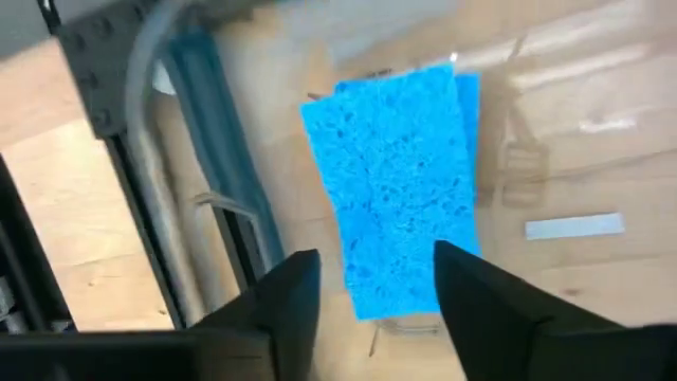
**Question:** Let's figure out how wide the blue sponge is.
A) 27 millimetres
B) 58 millimetres
**Answer:** B

**Question:** Quick one: depth of the blue sponge?
A) 69 millimetres
B) 142 millimetres
**Answer:** B

